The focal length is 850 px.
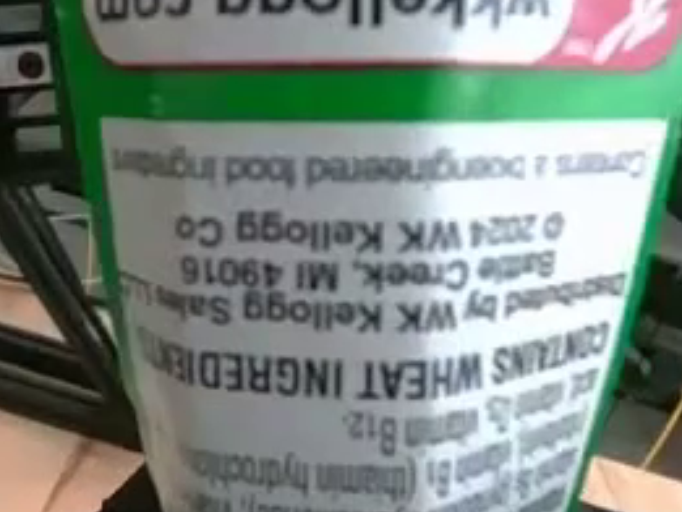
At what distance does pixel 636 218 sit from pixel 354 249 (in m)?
0.023

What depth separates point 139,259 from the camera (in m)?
0.060

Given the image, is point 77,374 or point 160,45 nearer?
point 160,45

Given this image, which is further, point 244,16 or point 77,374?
point 77,374

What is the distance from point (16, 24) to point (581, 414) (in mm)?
176

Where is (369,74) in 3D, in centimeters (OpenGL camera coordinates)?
(0.2, 1.1, -5.2)

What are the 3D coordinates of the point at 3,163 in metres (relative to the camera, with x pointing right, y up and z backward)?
(-0.086, 0.024, -0.207)

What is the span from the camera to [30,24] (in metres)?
0.198

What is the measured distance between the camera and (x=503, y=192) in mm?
56

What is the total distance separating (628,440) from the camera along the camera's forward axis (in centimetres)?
285.3

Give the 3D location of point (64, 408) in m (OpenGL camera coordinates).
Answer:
(-0.183, -0.101, -0.536)

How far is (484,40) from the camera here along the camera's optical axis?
5.3 cm

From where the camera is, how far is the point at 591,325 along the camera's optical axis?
0.065m

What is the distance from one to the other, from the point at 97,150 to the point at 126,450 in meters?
0.510

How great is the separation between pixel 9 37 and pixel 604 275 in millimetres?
175

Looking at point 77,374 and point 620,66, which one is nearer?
point 620,66

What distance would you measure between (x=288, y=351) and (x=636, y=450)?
9.774 feet

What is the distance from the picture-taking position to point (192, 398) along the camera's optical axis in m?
0.060

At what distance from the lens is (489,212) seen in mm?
56

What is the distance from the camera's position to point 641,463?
272.1cm
